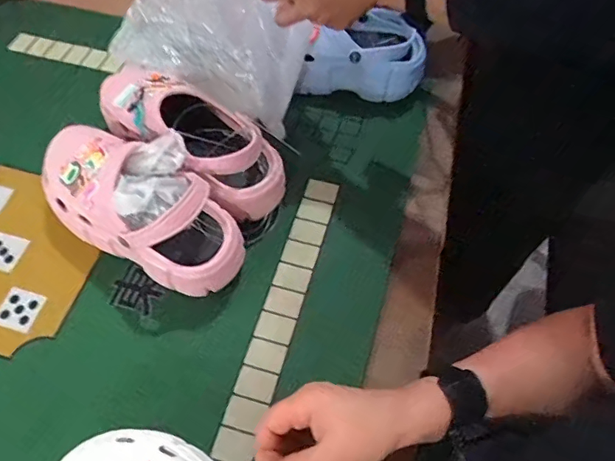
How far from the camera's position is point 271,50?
58.8 cm

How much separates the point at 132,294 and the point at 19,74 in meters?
0.432

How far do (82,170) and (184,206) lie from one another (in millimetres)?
129

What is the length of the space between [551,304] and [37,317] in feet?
3.595

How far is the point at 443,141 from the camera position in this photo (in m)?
0.690

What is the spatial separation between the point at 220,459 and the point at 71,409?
0.542 ft

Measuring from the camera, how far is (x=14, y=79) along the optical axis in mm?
756

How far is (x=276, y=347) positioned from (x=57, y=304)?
0.248 m

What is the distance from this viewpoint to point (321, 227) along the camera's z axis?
0.605m

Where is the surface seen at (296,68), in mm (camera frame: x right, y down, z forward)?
(-13, -203, 634)

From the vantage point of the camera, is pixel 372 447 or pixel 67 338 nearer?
pixel 372 447

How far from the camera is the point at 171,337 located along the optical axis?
54.1cm

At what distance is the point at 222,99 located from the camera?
64.7 centimetres

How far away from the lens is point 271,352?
53.1cm

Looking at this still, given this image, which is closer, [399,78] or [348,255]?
[348,255]

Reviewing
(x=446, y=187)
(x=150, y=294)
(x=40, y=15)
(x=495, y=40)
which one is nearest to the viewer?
(x=495, y=40)

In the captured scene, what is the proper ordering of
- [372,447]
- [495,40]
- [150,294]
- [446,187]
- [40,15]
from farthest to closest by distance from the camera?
1. [40,15]
2. [446,187]
3. [150,294]
4. [495,40]
5. [372,447]

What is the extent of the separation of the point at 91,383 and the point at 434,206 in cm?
43.7

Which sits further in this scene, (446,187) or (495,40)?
(446,187)

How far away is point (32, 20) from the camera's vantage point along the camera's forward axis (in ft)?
2.560

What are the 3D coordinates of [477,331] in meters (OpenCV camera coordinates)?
(0.413, 0.245, 1.231)

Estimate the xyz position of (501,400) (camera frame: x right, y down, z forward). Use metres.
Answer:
(0.171, 0.149, 0.445)

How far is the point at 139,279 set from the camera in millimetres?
570
